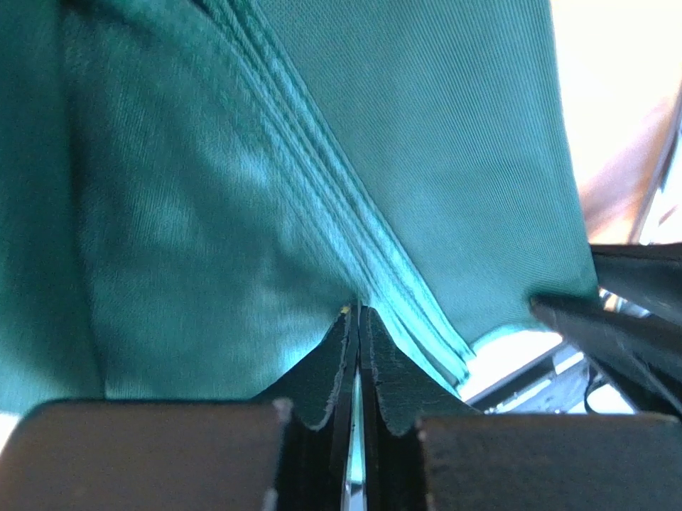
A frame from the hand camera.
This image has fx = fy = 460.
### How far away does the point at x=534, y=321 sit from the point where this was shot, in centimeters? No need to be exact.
Approximately 21 cm.

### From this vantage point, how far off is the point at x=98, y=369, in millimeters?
Approximately 127 mm.

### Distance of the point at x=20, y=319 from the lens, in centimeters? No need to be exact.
Approximately 10 cm.

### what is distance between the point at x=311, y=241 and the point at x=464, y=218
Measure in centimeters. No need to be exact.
Approximately 6 cm.

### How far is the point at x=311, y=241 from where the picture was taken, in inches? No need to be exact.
Approximately 5 in.

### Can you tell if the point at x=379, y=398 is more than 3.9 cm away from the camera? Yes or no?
Yes.

